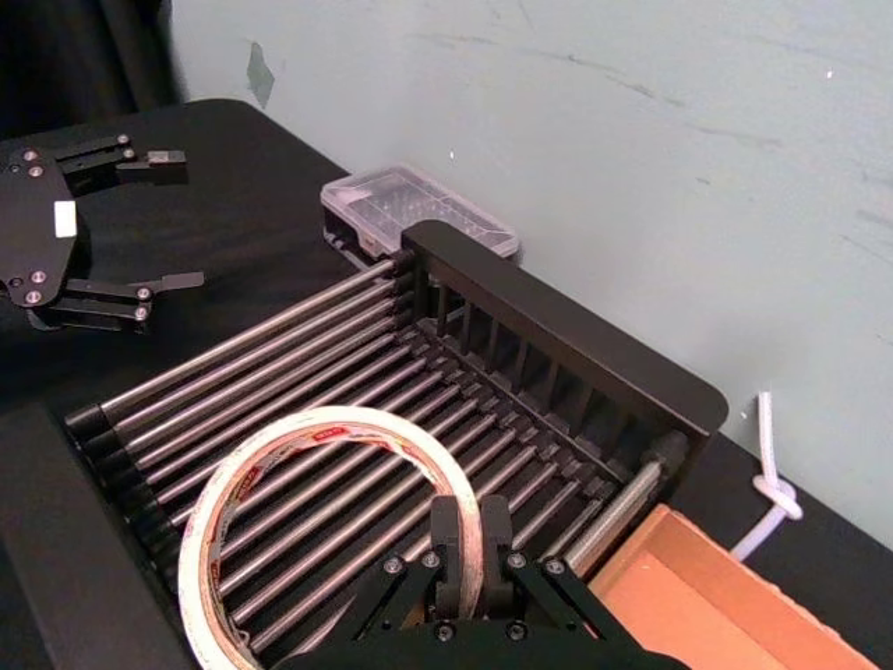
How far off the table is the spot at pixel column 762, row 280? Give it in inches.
4 in
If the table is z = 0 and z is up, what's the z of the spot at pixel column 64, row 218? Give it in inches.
5 in
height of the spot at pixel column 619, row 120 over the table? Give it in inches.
6 in
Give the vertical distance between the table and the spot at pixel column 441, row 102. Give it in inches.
4 in
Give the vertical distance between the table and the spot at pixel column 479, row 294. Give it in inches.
3 in
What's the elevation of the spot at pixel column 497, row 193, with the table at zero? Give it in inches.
2 in
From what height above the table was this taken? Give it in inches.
11 in
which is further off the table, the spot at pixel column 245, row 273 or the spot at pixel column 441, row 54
The spot at pixel column 441, row 54
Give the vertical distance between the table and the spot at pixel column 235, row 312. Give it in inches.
0 in
